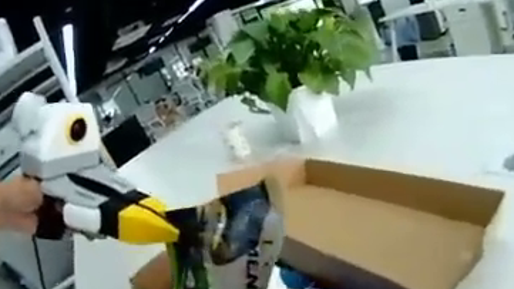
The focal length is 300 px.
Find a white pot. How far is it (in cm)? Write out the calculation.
Location: (308, 118)
Endpoints: (279, 125), (333, 102)
Span in pixels = √((333 − 279)² + (125 − 102)²) = 59 px
Real span ≈ 13.8 cm
Distance = focal length × real span / span in pixels = 300 × 13.8 / 59 = 70.2 cm
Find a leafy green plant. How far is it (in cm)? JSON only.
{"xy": [315, 49], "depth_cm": 56.7}
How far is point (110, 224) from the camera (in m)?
0.215
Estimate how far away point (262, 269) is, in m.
0.133
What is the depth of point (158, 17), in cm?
476.5
